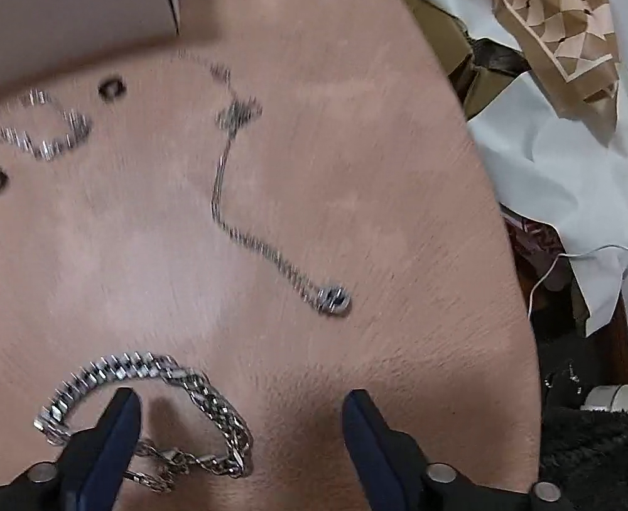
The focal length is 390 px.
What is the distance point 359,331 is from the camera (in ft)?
0.46

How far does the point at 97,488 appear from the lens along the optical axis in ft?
0.21

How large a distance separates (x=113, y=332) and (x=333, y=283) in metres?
0.09

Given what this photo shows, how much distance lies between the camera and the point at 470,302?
0.15 metres

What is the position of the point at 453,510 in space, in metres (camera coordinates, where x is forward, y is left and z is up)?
(0.063, -0.031, -0.049)

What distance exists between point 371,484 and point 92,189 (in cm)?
15.2

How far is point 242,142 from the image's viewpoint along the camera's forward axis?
15.7cm

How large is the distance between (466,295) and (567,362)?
62.5 centimetres

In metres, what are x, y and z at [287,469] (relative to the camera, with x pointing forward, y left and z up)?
(0.123, 0.007, -0.075)

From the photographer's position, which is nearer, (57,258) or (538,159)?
(57,258)

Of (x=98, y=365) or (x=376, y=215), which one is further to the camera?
(x=376, y=215)

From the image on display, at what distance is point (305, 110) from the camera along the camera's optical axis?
0.540 feet

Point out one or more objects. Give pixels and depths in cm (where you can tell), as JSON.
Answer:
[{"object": "shiny metal chain bracelet", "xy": [150, 416]}, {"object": "cardboard box", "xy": [43, 19], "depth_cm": 12.9}]

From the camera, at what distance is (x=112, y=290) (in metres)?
0.13

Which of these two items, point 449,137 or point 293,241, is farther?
point 449,137

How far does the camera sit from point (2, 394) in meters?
0.11

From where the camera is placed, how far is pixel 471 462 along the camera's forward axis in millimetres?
130

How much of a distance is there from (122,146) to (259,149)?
0.200 feet
